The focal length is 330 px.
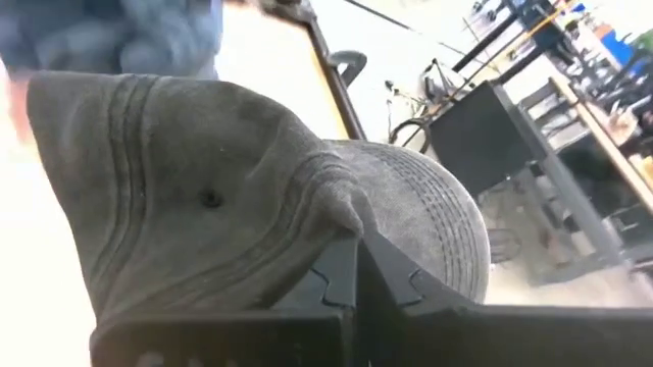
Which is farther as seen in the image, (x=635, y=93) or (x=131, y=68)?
(x=635, y=93)

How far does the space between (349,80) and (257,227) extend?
0.579m

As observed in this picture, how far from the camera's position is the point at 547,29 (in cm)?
240.8

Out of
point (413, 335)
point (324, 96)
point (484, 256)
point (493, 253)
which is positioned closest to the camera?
point (413, 335)

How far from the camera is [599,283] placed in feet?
9.661

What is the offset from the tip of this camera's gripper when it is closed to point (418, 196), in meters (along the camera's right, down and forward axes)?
(0.032, -0.013, 0.039)

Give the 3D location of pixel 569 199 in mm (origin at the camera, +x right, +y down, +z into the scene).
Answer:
(1645, 97, 2192)

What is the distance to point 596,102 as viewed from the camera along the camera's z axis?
7.604 feet

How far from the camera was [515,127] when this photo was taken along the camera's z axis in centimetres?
210.6

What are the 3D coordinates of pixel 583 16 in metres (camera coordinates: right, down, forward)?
(1.994, -1.298, 2.521)

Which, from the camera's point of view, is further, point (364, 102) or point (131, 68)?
point (364, 102)

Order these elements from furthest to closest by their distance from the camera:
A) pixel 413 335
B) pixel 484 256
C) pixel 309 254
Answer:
pixel 484 256 → pixel 309 254 → pixel 413 335

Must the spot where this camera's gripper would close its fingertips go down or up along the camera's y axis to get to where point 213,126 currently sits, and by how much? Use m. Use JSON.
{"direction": "up", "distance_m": 0.039}

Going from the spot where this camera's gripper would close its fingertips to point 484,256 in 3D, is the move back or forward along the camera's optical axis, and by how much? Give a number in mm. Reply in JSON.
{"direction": "forward", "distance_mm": 48}

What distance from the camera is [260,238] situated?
111mm

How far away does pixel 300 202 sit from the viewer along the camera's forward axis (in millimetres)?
109

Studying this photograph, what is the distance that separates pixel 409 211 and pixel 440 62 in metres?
3.782

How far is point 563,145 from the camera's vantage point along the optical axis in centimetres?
227.2

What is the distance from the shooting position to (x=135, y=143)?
113 mm

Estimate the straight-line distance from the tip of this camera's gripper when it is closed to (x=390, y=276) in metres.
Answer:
0.038

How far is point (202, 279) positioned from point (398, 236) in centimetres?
7.4

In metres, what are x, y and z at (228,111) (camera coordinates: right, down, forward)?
(-0.035, -0.026, 0.118)

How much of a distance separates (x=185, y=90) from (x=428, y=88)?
3.332 meters

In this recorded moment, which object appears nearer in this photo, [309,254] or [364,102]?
[309,254]

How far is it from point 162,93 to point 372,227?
87 millimetres

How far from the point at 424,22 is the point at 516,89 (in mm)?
1846

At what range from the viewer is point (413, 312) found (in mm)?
57
